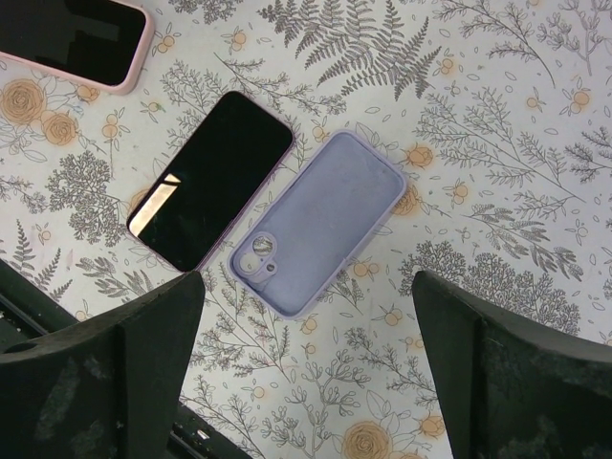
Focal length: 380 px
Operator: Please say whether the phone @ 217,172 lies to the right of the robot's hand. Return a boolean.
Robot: false
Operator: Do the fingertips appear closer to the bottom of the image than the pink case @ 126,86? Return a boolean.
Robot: true
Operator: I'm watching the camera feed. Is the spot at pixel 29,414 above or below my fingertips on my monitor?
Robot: below
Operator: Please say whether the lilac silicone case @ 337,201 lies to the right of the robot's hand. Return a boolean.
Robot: true
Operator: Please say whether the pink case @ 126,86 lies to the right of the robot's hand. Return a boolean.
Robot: false
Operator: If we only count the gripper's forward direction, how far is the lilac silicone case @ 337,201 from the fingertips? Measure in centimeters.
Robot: about 13.7 cm
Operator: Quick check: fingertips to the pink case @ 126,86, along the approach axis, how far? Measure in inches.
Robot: about 8.4 in
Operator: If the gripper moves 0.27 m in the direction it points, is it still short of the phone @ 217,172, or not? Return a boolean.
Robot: false
